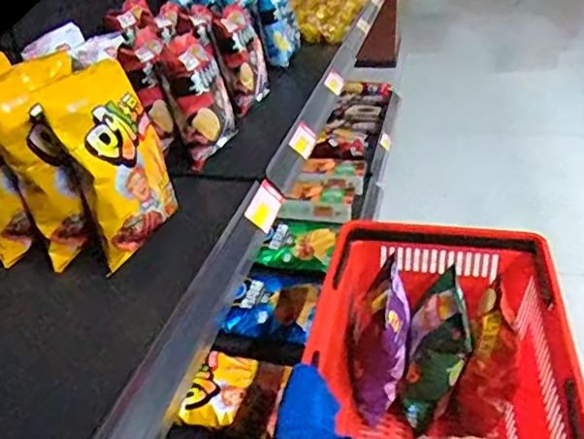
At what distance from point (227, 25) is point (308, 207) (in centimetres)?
44.1

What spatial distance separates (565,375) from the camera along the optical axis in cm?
70.2

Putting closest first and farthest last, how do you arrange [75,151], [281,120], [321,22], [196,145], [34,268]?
[75,151], [34,268], [196,145], [281,120], [321,22]

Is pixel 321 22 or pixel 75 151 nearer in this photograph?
pixel 75 151

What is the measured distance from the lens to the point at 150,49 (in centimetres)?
81.6

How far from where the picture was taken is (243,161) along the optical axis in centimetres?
117.3

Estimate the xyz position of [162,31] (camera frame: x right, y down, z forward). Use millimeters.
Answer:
(-210, -305, 976)

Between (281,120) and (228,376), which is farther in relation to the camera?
(281,120)

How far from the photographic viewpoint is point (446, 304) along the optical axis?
86.6cm

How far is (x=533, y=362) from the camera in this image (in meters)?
0.828

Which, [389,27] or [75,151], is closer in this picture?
[75,151]

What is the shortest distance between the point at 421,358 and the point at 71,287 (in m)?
0.494

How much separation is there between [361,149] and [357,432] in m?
0.785

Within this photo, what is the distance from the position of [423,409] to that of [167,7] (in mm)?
770

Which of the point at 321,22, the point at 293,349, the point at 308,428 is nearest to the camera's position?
the point at 308,428

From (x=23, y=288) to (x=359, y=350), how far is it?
0.466 metres

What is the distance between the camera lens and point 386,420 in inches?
35.61

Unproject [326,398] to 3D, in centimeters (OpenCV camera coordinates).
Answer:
(4.0, 20.9, 70.3)

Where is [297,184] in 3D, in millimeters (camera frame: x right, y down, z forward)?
(12, -77, 1306)

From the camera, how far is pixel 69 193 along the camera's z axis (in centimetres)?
61.5

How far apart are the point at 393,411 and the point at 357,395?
0.058m

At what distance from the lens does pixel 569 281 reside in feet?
4.077

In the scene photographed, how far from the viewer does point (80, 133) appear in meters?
0.567
